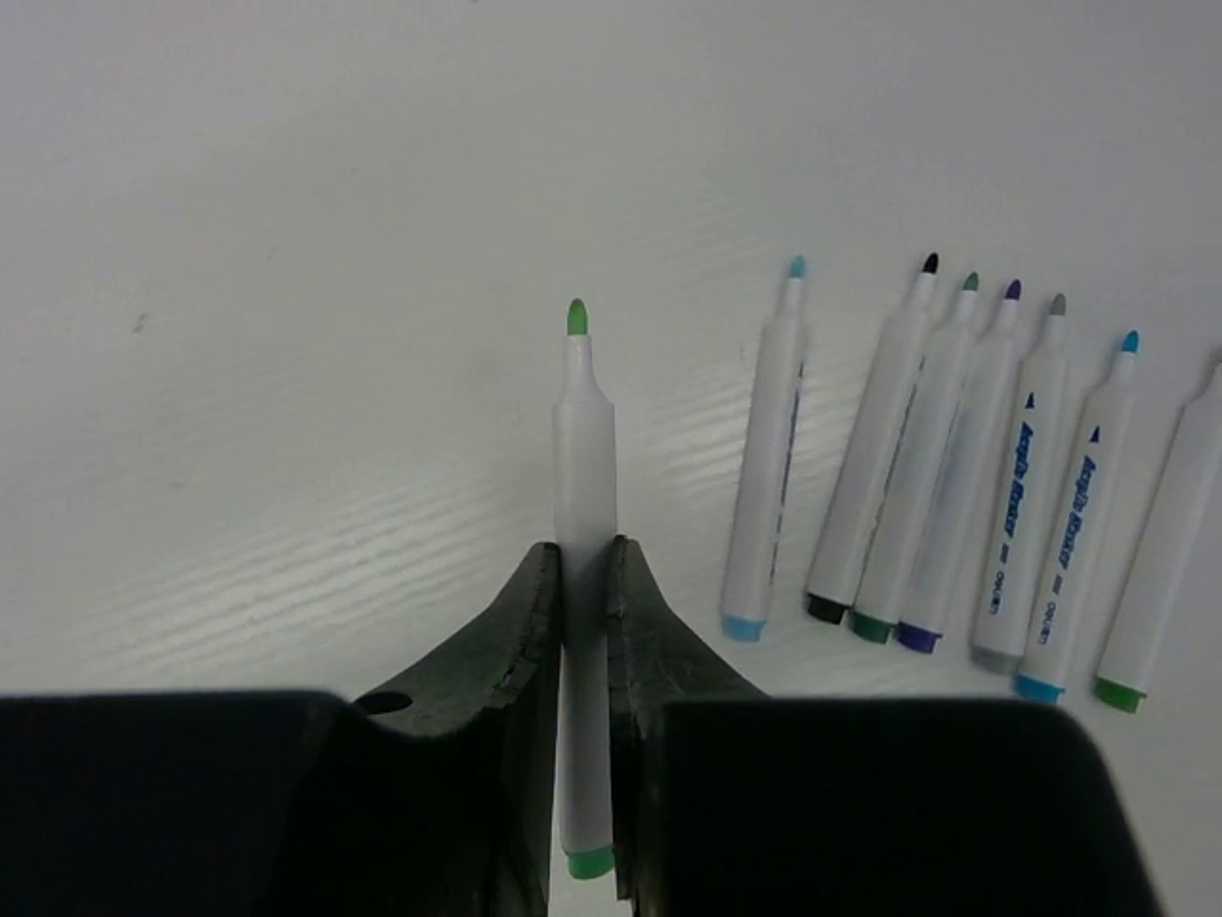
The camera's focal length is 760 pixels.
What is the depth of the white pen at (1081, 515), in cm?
20.9
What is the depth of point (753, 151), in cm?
23.0
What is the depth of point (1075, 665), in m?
0.22
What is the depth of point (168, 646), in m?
0.22
